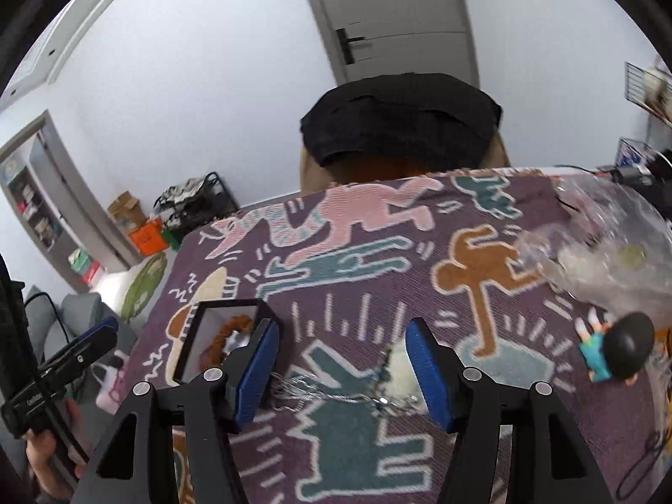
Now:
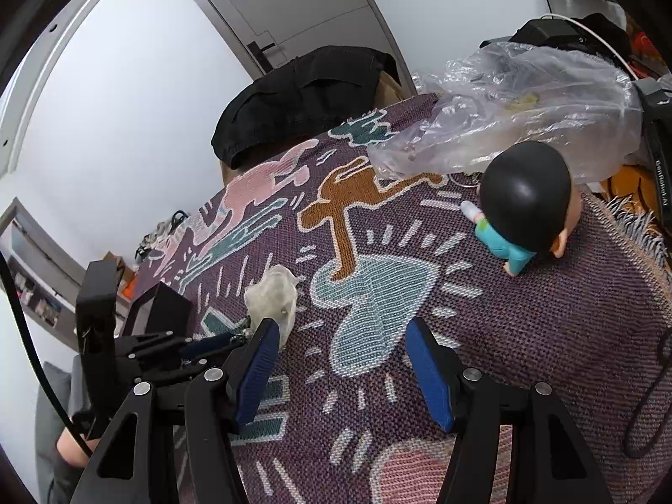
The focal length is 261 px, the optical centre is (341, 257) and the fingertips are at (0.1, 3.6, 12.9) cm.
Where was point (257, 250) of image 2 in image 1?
[382, 293]
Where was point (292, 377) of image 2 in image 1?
[435, 436]
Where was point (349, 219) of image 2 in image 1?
[488, 298]
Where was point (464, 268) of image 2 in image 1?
[568, 369]
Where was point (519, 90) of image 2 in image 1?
[631, 236]
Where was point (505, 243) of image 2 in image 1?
[601, 364]
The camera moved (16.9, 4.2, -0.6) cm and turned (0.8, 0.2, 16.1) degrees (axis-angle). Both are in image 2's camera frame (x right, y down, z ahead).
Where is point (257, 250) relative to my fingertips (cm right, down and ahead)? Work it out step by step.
In image 1: (382, 293)
Lens distortion: small
With the camera's turn undone = (382, 293) rotated by (-0.8, -0.2, -16.1) degrees = (390, 284)
Disparity in x = 390 - 257 = 133 px
Pixels from centre = 390 - 341 = 49 px
Depth = (focal length × move right - pixels from centre × move ahead) / disparity = (261 × 16.9 - 49 × (-0.6)) / 133 = (4410.9 - (-29.4)) / 133 = 4440.3 / 133 = 33.4 cm
Right of the camera ≈ -11.2 cm
Down from the camera ≈ -0.9 cm
Offset = (right, down, depth) - fingertips = (-11.2, -0.9, 33.4) - (0.1, 3.6, 12.9) = (-11.3, -4.5, 20.5) cm
Between the fingers? no
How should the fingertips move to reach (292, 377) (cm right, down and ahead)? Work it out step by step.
In image 1: (435, 436)
Lens distortion: too large to triangulate
Estimated depth ≈ 19.2 cm
Right of the camera ≈ -4.0 cm
Down from the camera ≈ 9.7 cm
Offset = (right, down, depth) - fingertips = (-4.0, 9.7, 19.2) - (0.1, 3.6, 12.9) = (-4.1, 6.1, 6.3) cm
Between the fingers? no
